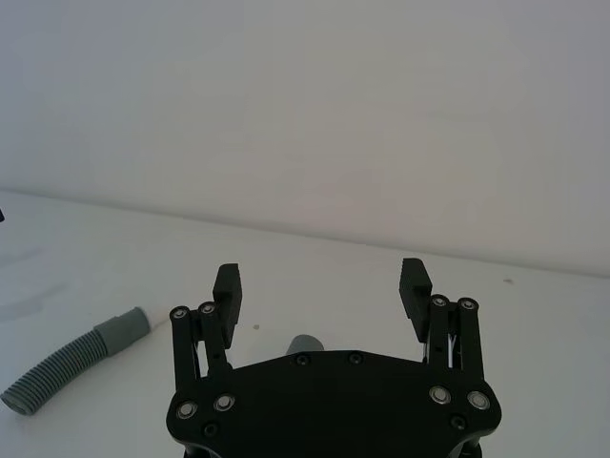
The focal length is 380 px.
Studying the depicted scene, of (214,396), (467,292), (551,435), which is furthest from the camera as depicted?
(467,292)

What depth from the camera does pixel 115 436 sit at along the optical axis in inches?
9.61

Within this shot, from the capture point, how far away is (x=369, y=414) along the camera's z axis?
0.103m

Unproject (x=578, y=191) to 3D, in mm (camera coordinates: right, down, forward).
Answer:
(303, -42, 414)

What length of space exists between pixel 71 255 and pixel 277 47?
0.331 meters

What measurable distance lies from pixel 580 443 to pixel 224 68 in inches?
18.47

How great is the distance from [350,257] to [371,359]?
1.137ft

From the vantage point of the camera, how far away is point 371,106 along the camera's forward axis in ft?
1.361

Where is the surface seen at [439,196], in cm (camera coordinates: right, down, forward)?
(16.1, -3.9, 45.4)

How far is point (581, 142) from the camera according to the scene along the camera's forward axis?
38.6 cm

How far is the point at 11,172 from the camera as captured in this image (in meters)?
0.563

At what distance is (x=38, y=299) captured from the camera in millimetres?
363

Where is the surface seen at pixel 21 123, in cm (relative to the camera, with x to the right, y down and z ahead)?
(-39.7, -14.6, 51.5)

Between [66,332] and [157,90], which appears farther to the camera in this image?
[157,90]

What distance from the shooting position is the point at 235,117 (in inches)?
17.99

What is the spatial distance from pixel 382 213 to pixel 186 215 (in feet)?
0.923

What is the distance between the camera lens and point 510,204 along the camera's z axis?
0.443 metres

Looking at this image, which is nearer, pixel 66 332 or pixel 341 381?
pixel 341 381

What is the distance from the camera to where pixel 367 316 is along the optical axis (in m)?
0.371

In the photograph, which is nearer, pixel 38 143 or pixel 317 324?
pixel 317 324

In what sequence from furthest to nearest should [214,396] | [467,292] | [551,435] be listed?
[467,292]
[551,435]
[214,396]

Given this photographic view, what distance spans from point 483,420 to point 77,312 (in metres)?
0.363

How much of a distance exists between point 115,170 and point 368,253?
14.66 inches
